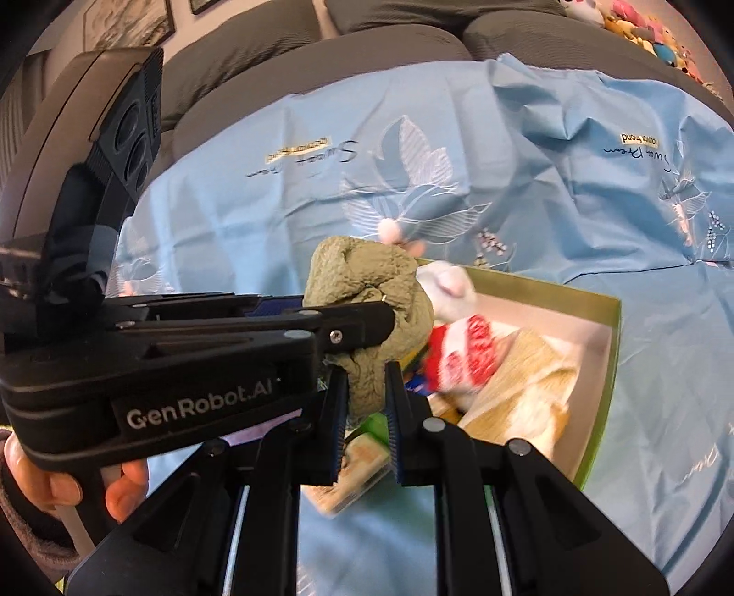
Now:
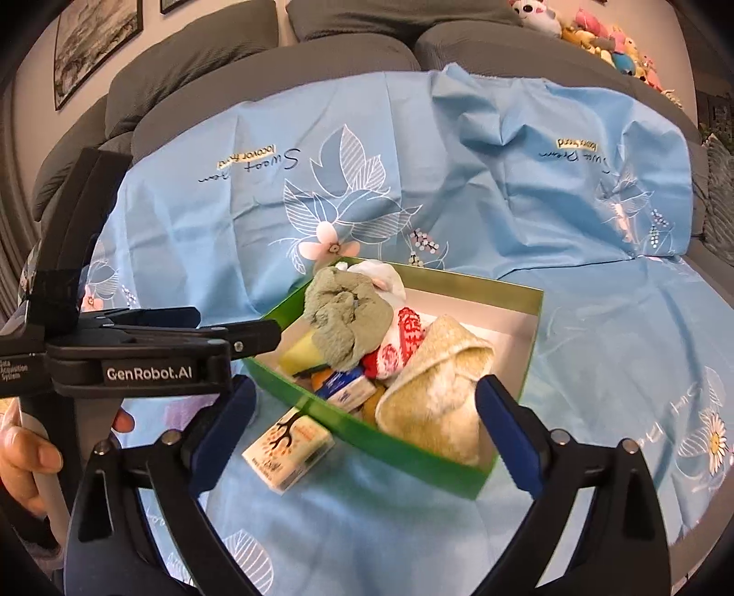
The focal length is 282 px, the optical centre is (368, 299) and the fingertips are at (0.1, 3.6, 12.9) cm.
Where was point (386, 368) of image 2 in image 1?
[449, 380]
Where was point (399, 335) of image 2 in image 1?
[465, 343]
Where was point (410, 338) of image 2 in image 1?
[476, 346]
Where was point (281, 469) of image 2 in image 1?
[337, 491]
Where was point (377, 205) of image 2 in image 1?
[443, 201]
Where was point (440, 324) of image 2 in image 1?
[527, 341]
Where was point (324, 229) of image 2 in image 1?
[386, 226]
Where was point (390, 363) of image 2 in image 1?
[454, 374]
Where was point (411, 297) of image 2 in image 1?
[482, 303]
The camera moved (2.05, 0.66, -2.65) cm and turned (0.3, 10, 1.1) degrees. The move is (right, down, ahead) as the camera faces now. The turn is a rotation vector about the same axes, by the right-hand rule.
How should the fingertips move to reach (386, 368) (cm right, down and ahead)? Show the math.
In image 1: (449, 380)
Lens distortion: too large to triangulate
Estimated depth: about 21.2 cm
Right of the camera = (x - centre x) * depth / focal length = (386 - 368) * 21.2 / 282 = 1.4 cm
Down from the camera = (y - centre y) * depth / focal length = (368 - 299) * 21.2 / 282 = 5.2 cm
Offset = (right, down, depth) - fingertips = (1.4, 5.2, 21.2) - (0.1, 3.6, 12.9) = (1.3, 1.6, 8.3) cm
Would closing now pinch that exact spot? no
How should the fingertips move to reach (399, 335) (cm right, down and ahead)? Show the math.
In image 1: (465, 343)
Lens distortion: too large to triangulate
Estimated depth: about 22.4 cm
Right of the camera = (x - centre x) * depth / focal length = (399 - 368) * 22.4 / 282 = 2.5 cm
Down from the camera = (y - centre y) * depth / focal length = (335 - 299) * 22.4 / 282 = 2.9 cm
Offset = (right, down, depth) - fingertips = (2.5, 2.9, 22.4) - (0.1, 3.6, 12.9) = (2.4, -0.7, 9.5) cm
Would closing now pinch that exact spot? no
